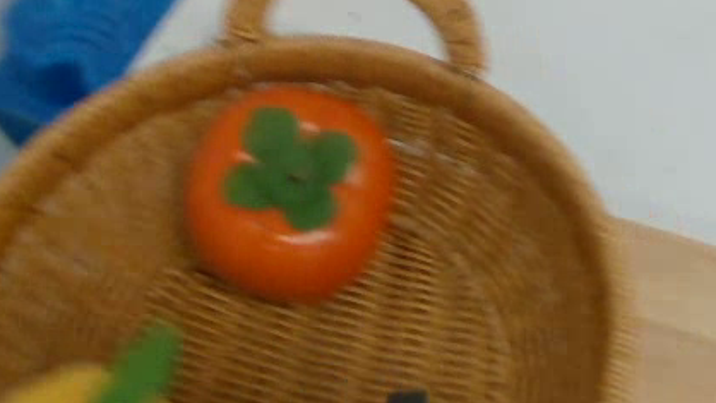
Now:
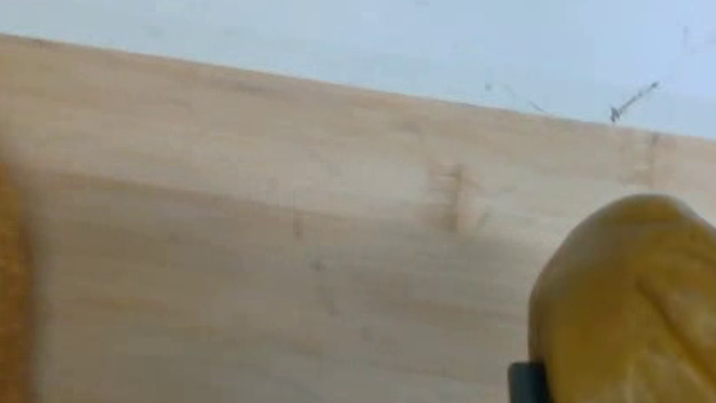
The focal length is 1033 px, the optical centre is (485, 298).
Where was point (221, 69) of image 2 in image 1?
[711, 246]
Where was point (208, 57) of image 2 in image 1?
[688, 235]
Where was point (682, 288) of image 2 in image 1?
out of view
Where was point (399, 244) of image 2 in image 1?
out of view
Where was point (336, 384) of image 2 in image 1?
out of view
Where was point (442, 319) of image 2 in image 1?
out of view
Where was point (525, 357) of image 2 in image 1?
out of view
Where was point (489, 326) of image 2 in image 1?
out of view
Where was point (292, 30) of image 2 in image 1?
out of view
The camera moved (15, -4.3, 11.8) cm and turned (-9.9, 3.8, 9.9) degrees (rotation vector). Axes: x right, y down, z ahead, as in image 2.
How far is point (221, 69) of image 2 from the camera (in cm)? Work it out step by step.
In image 1: (711, 246)
Lens distortion: small
Corrected for the turn = (711, 246) rotated by (9.9, -3.8, -9.9) degrees = (617, 33)
Disparity in x = 617 - 221 = 396 px
Pixels from centre = 617 - 485 = 132 px
Depth = (focal length * move right - pixels from centre * move ahead) / disparity = (1033 * 15 - 132 * 11.8) / 396 = (15495 - 1557.6) / 396 = 13937.4 / 396 = 35.2 cm
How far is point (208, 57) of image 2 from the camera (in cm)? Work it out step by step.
In image 1: (688, 235)
Lens distortion: small
Corrected for the turn = (688, 235) rotated by (9.9, -3.8, -9.9) degrees = (593, 25)
Disparity in x = 593 - 208 = 385 px
Pixels from centre = 593 - 485 = 108 px
Depth = (focal length * move right - pixels from centre * move ahead) / disparity = (1033 * 15 - 108 * 11.8) / 385 = (15495 - 1274.4) / 385 = 14220.6 / 385 = 36.9 cm
